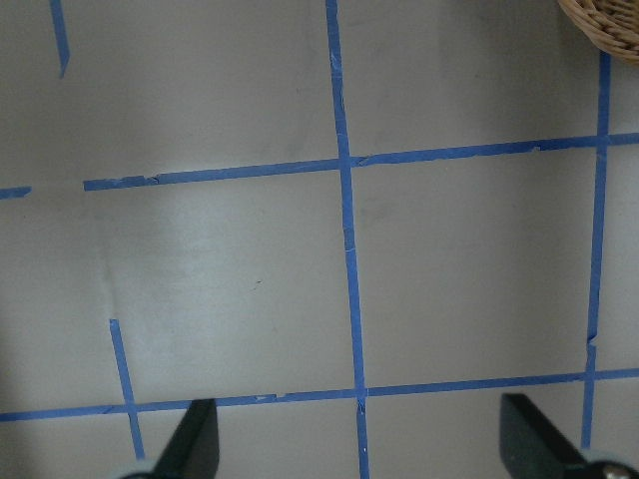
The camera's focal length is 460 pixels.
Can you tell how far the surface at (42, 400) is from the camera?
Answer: Around 19.5 inches.
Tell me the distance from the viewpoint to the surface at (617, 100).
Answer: Around 16.3 inches.
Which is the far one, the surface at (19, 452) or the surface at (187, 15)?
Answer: The surface at (19, 452).
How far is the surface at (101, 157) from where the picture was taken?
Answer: Around 17.1 inches.
